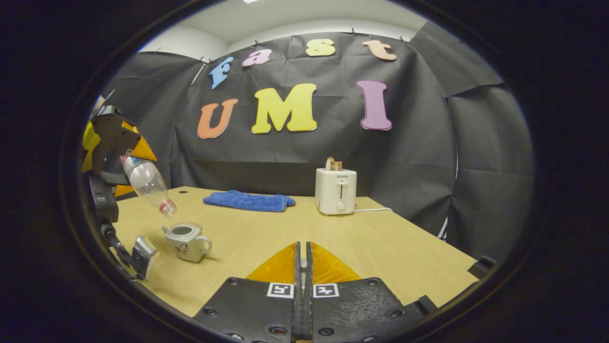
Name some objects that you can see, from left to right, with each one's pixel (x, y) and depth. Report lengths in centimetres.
orange letter U: [204, 131], 80.0 cm
blue towel: [232, 198], 55.5 cm
yellow letter M: [298, 102], 71.0 cm
white toaster: [336, 186], 49.2 cm

